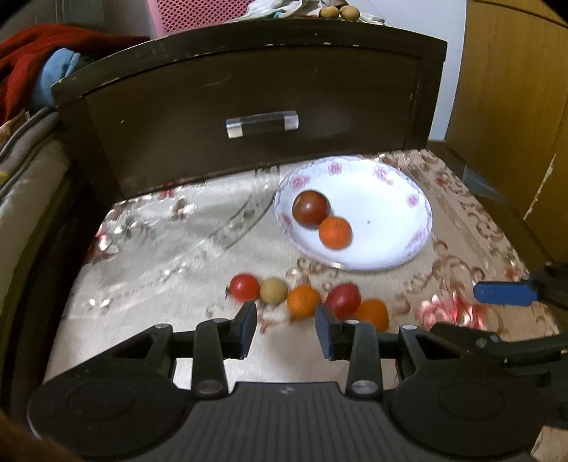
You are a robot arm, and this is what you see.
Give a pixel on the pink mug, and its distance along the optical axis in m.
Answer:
No pink mug in this image.
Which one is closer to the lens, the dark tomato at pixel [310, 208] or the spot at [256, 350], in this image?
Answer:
The spot at [256, 350].
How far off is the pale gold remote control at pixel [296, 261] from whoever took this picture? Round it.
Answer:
Not in frame.
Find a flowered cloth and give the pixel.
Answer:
[149, 255]
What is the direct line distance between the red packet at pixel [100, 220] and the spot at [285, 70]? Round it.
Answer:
Not in view.
